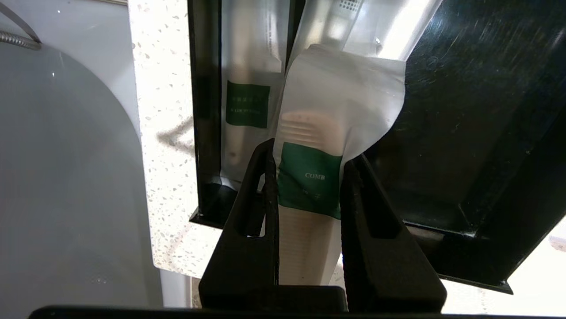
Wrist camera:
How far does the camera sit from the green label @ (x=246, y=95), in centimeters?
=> Roughly 17.4 cm.
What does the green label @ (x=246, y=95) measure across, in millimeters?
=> Roughly 25 mm.
